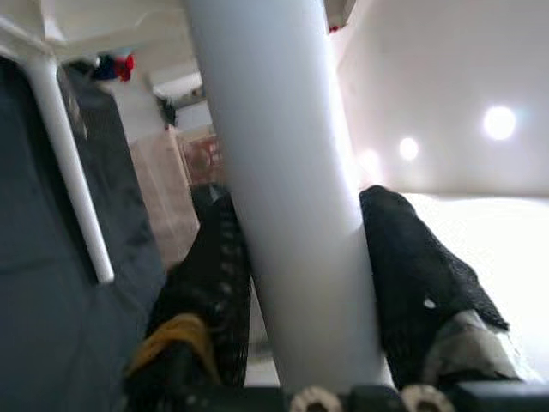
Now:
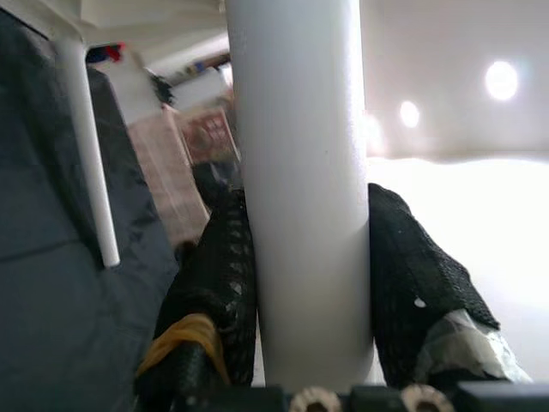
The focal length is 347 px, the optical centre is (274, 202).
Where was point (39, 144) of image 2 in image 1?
[38, 157]
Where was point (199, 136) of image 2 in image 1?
[200, 157]
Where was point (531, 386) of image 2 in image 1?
on the gripper
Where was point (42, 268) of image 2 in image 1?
[27, 285]
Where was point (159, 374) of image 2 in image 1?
on the gripper
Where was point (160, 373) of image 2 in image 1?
on the gripper
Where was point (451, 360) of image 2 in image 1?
on the gripper
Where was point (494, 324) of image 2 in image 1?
on the gripper
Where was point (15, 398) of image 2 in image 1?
out of view
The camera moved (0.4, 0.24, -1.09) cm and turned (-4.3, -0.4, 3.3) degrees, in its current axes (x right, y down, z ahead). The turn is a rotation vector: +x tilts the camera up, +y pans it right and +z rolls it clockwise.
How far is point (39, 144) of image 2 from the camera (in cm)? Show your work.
In image 1: (38, 157)
Lens distortion: small
Without the rotation = (38, 157) rotated by (4.3, 0.4, -3.3) degrees = (36, 144)
Disparity in x = 36 − 39 = -3 px, too small to triangulate
Estimated depth ≈ 52.0 cm
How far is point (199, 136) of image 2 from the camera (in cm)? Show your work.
In image 1: (200, 157)
Lens distortion: small
Without the rotation = (200, 157) rotated by (4.3, 0.4, -3.3) degrees = (198, 135)
Disparity in x = 198 − 199 = -1 px, too small to triangulate
Estimated depth ≈ 127.8 cm
